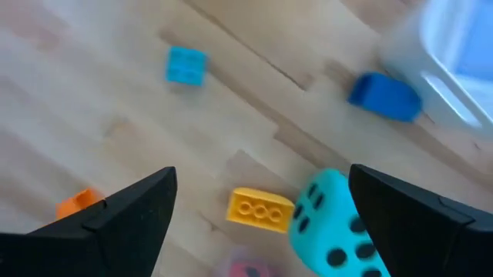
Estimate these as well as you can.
Input: Can u tell how long the yellow block is
[a] 28.7 cm
[b] 17.6 cm
[c] 6.6 cm
[d] 10.7 cm
Output: [c] 6.6 cm
Input: What width must the gripper clear to close on the yellow block?
[a] 6.5 cm
[b] 3.7 cm
[c] 11.2 cm
Output: [b] 3.7 cm
Input: Checking: how far is the yellow block from my camera right now?
[a] 53.5 cm
[b] 26.1 cm
Output: [b] 26.1 cm
